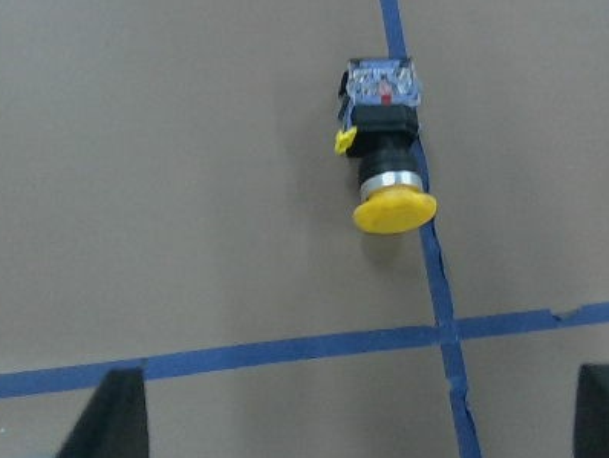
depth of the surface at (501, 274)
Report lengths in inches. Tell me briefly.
The depth of the surface at (501, 274) is 13.6 in.
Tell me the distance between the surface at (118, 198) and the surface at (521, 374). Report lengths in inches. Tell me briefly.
Going straight from the surface at (118, 198) to the surface at (521, 374) covers 8.0 in.
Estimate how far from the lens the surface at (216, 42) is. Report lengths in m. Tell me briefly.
The surface at (216, 42) appears at a camera distance of 0.359 m.
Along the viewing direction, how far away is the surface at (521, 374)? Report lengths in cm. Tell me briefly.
From where the picture was taken, the surface at (521, 374) is about 33.2 cm away.
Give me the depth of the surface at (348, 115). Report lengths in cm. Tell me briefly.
From the viewpoint of this photo, the surface at (348, 115) is 33.6 cm away.
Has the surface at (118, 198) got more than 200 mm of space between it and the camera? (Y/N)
Y.
